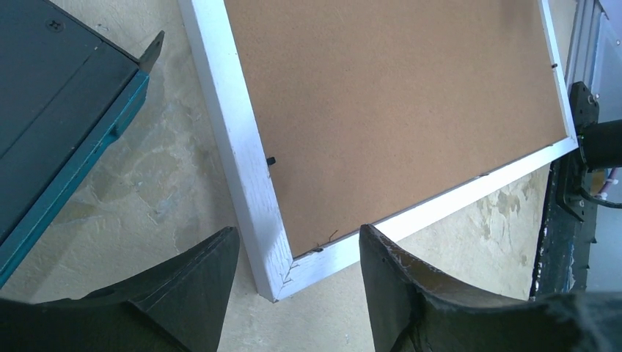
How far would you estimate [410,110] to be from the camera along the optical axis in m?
0.261

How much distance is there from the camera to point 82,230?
0.503 ft

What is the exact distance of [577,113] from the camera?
0.446 meters

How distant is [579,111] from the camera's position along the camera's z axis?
45.2 cm

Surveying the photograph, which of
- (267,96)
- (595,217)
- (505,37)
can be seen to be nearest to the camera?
(267,96)

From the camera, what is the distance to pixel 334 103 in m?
0.223

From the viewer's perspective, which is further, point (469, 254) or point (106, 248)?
point (469, 254)

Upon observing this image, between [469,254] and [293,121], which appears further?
[469,254]

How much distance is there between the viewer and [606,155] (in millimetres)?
404

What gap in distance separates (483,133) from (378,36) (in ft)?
0.490

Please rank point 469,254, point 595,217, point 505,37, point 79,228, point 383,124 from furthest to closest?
1. point 595,217
2. point 505,37
3. point 469,254
4. point 383,124
5. point 79,228

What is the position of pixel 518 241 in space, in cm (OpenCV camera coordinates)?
(23.1, 7.1, 35.6)

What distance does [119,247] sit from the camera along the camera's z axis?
0.527 ft

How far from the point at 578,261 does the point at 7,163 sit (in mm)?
561

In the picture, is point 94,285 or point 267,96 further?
point 267,96

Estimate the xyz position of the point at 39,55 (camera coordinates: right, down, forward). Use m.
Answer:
(-0.104, -0.046, 0.117)

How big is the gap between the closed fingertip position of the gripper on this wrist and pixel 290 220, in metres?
0.050

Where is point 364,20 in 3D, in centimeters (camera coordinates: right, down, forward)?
(3.7, -12.2, 24.2)

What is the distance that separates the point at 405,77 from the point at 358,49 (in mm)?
51

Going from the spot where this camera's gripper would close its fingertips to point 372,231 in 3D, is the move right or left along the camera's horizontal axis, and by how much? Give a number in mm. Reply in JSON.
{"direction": "right", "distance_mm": 32}

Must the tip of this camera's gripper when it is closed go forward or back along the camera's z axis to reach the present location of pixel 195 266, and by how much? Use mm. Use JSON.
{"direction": "back", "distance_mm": 56}

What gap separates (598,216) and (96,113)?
0.616 meters

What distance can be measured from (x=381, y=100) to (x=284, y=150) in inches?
3.75

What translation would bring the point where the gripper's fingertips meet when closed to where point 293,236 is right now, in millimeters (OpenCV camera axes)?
(-6, 11, 49)

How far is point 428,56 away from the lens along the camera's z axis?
278 millimetres

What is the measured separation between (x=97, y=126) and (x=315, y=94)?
0.427ft

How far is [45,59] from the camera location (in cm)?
11.8
